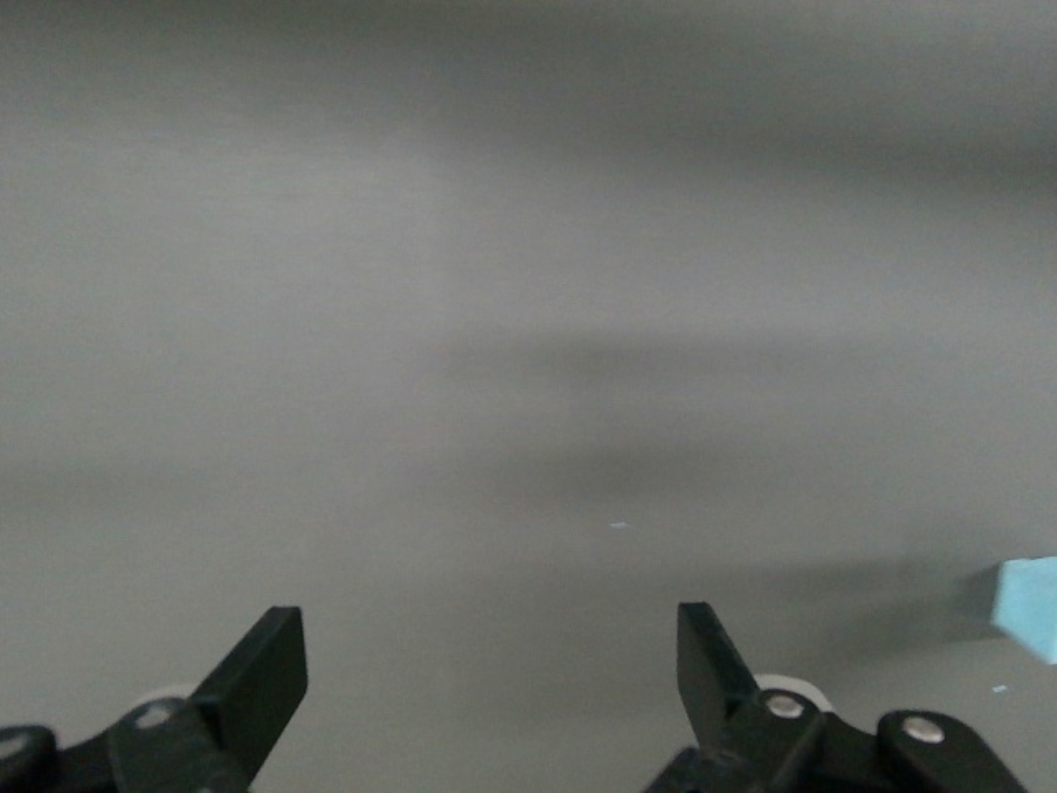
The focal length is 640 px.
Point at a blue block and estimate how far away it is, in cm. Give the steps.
Position in the image: (1026, 603)
Endpoints: (1024, 560), (1024, 645)
Size in pixels = 645 - 560 = 85 px
Physical size ~ 7.0 cm
Distance = focal length * physical size / size in pixels = 640 * 7.0 / 85 = 52.7 cm
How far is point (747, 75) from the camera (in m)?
0.427
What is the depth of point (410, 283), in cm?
43.7
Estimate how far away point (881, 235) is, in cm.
46.4
